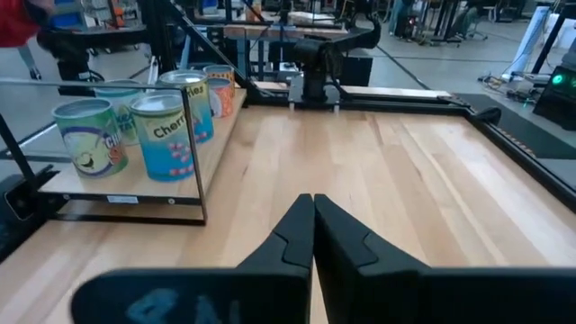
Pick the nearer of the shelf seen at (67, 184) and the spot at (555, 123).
The shelf seen at (67, 184) is closer to the camera.
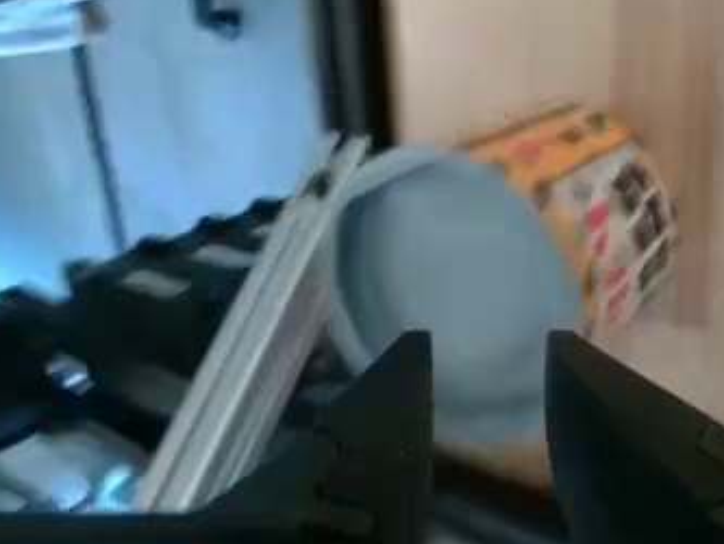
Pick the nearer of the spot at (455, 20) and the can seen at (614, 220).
The can seen at (614, 220) is closer to the camera.
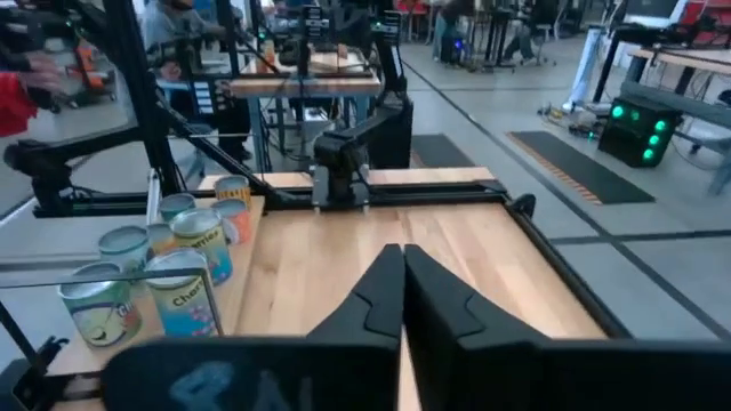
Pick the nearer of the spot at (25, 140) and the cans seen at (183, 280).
The cans seen at (183, 280) is closer to the camera.
